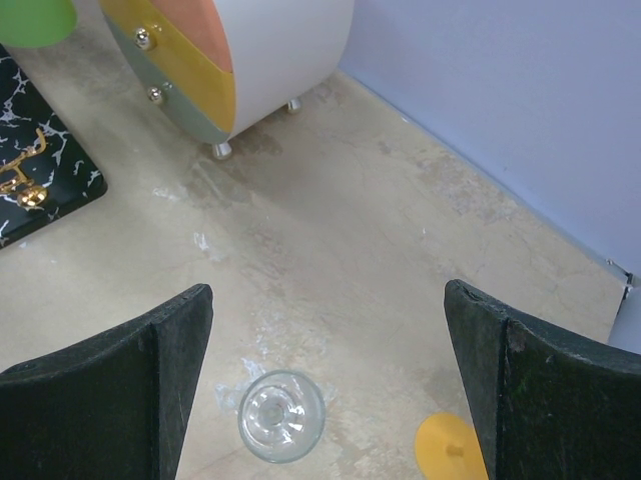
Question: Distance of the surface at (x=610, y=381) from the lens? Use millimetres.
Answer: 60 mm

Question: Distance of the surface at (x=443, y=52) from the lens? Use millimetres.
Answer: 520 mm

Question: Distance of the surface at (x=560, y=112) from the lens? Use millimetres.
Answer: 488 mm

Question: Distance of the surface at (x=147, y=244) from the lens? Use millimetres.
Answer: 442 mm

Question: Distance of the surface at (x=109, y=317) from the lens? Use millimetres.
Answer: 405 mm

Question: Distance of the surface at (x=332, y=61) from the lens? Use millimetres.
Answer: 451 mm

